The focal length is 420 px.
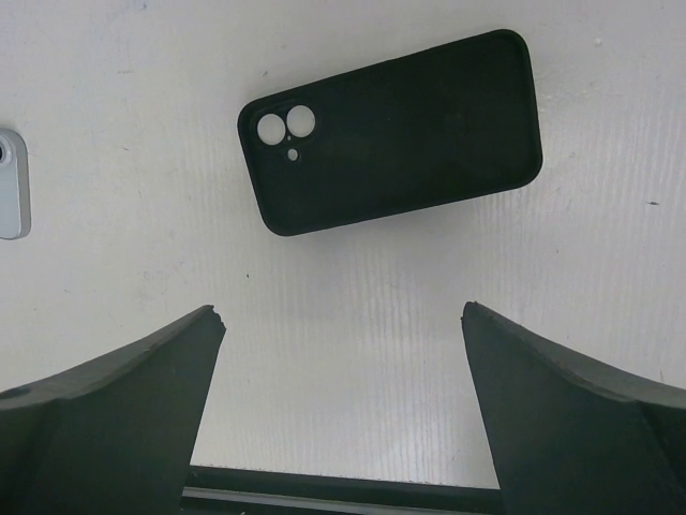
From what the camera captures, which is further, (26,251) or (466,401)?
(26,251)

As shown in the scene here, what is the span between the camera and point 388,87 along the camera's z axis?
21.3 cm

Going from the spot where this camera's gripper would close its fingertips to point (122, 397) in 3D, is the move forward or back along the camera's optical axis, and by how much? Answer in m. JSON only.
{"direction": "back", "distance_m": 0.065}

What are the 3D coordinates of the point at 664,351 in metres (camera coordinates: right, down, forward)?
(0.175, 0.048, 0.227)

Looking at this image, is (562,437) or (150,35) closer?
(562,437)

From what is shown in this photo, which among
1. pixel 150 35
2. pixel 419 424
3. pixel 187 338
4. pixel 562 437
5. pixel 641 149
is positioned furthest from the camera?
pixel 419 424

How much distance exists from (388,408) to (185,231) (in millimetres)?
169

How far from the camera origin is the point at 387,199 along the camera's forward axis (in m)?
0.226

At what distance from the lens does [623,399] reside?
6.5 centimetres

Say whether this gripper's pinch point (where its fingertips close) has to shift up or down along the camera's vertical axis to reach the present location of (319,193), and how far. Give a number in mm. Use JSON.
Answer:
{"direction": "up", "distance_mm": 56}

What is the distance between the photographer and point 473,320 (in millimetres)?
137

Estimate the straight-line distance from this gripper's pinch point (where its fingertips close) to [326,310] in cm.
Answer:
10.7

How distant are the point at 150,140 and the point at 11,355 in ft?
0.669

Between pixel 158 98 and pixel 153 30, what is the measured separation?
35mm

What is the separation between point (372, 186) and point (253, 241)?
80 millimetres

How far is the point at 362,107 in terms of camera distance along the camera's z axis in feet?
0.715

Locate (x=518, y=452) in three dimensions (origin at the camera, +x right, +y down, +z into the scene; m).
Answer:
(0.043, 0.047, 0.102)

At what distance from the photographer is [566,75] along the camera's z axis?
20.1cm

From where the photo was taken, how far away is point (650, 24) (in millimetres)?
191

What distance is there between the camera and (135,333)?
284mm

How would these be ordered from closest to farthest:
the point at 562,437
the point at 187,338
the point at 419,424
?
the point at 562,437 → the point at 187,338 → the point at 419,424

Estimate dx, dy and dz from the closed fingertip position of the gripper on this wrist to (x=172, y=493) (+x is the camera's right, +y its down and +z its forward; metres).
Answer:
(-0.044, 0.042, -0.041)

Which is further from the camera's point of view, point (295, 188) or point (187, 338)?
point (295, 188)

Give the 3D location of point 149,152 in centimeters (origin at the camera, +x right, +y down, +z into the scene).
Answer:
(-11.6, -6.6, 24.8)

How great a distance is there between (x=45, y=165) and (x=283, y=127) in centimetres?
15.8

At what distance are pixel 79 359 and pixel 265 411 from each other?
14.1cm

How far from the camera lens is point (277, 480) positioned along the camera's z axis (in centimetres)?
29.9
